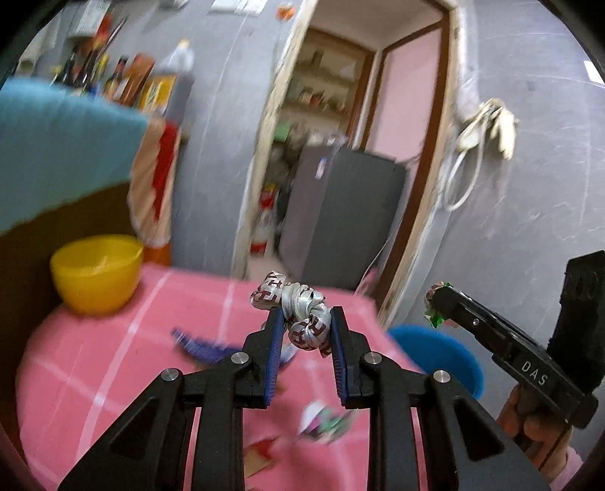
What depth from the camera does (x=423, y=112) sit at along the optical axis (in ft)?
3.476

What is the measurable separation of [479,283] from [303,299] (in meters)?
0.890

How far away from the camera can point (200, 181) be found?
2.022 feet

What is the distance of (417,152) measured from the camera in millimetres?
1127

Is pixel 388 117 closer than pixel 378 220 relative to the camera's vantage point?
No

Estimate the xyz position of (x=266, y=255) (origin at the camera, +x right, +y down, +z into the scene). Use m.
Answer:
(-0.275, 0.009, 1.689)

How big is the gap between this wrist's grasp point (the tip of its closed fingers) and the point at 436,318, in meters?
0.096

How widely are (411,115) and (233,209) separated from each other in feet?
4.153

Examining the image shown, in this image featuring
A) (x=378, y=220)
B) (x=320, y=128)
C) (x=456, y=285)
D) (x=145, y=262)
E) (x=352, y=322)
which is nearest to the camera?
(x=352, y=322)

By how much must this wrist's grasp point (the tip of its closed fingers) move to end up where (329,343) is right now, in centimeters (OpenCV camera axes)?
(1.3, 0.9, -2.2)

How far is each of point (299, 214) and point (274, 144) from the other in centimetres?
65.1

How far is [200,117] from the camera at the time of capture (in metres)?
0.535

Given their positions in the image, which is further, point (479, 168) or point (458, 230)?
point (458, 230)

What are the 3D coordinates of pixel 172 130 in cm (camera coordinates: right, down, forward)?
(-28.0, -26.7, 38.7)

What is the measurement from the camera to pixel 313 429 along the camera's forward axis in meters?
0.164

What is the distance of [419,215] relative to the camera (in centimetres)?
90.2

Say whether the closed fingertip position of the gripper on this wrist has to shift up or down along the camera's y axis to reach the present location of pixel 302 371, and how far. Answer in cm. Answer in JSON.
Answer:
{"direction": "down", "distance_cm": 9.6}

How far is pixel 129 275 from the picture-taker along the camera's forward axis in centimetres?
21.0

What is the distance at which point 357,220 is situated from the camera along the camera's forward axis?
4.019 ft

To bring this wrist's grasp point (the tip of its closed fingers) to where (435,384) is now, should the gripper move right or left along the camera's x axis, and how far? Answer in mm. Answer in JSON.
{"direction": "right", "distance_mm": 44}

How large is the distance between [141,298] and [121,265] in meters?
0.074

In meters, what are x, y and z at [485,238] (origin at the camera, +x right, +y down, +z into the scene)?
(0.699, -0.061, 0.689)

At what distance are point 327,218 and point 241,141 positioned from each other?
655 millimetres

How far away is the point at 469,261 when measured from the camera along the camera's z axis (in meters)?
0.760

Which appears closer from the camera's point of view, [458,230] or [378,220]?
[458,230]

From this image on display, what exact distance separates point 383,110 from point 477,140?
1.104 metres

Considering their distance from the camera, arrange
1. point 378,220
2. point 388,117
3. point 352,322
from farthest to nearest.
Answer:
point 388,117
point 378,220
point 352,322
